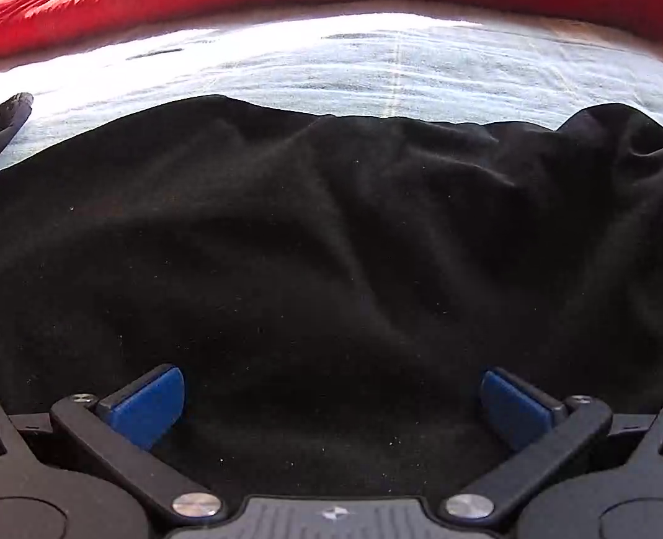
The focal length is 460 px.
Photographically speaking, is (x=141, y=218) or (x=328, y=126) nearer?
(x=141, y=218)

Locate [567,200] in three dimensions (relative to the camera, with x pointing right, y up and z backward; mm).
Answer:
(103, 30, -182)

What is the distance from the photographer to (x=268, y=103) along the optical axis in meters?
0.309

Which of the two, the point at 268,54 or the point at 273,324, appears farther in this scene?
the point at 268,54

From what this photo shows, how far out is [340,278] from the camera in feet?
0.571

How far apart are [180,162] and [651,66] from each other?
54.6 cm

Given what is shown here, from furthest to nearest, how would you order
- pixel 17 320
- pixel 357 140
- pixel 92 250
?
pixel 357 140 → pixel 92 250 → pixel 17 320

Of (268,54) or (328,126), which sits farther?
(268,54)

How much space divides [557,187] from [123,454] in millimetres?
191

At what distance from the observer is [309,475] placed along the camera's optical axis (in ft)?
0.418

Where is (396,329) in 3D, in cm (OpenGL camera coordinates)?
(2.2, -2.1, -15.9)

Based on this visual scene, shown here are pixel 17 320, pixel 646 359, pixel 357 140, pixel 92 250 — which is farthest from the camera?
pixel 357 140

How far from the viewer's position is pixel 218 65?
413mm

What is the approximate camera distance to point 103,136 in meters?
0.267

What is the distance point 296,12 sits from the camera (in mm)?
581

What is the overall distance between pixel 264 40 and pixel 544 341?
1.478 ft

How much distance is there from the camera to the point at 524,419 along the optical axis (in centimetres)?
10.1

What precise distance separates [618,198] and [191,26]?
619mm

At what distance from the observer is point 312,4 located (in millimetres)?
618

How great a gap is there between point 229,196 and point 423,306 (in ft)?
0.336

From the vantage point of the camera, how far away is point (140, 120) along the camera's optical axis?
0.269m

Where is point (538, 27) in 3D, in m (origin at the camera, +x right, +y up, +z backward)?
(0.279, 0.326, -0.518)

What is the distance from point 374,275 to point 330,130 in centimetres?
10.6
